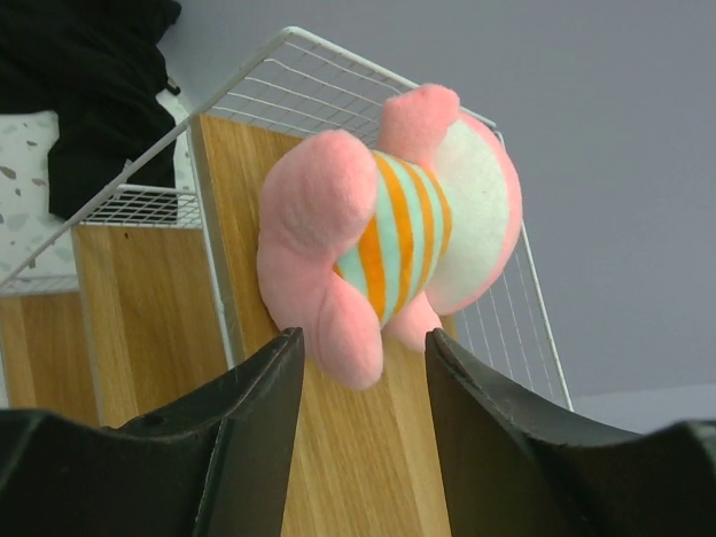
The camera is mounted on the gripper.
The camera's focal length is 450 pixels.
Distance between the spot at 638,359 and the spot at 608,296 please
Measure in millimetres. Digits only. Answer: 125
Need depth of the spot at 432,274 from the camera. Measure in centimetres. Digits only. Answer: 21.9
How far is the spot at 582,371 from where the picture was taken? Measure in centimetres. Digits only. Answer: 72.7
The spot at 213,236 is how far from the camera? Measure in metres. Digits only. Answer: 0.208
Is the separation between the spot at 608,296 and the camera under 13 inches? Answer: No.
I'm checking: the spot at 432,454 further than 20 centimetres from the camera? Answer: Yes.
